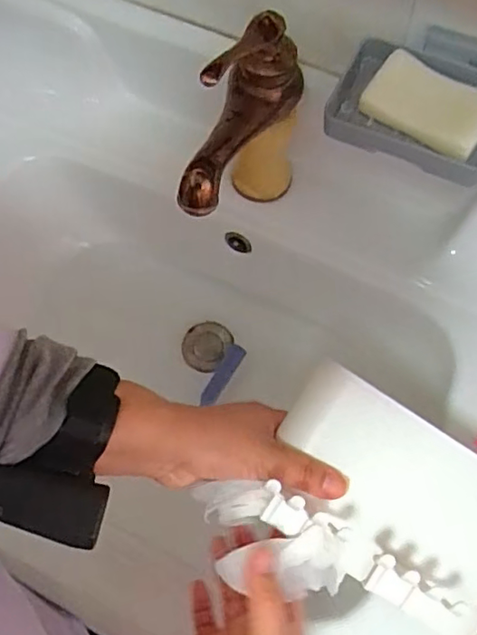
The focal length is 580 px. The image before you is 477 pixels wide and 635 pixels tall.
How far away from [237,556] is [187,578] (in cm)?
6.5

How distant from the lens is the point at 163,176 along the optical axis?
0.611m

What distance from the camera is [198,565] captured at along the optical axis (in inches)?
16.64

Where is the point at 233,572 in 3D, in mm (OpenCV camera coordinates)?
(-3, 166, 376)

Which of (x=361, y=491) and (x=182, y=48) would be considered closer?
(x=361, y=491)

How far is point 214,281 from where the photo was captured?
679 mm

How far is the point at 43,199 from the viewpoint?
2.104ft

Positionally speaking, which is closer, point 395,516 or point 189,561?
point 395,516

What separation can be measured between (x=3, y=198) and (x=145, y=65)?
207 mm

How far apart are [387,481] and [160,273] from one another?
0.391 metres

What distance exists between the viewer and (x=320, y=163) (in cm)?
57.7

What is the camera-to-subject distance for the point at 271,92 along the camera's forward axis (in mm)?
454

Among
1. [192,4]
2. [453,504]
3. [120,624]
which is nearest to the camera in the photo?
[453,504]

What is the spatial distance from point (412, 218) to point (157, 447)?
34.2 centimetres

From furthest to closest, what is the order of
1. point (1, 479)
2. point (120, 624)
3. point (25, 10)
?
point (25, 10) > point (120, 624) > point (1, 479)

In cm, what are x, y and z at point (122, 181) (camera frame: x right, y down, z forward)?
(-12.2, -14.4, 62.1)

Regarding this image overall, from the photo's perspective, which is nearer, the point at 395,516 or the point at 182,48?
the point at 395,516

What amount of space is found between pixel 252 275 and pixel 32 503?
38.3cm

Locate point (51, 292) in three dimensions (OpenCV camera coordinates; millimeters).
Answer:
(-223, -29, 698)

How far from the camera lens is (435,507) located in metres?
0.382

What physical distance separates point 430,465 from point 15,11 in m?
0.598

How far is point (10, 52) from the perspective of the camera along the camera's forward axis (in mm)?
635

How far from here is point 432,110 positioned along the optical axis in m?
0.399
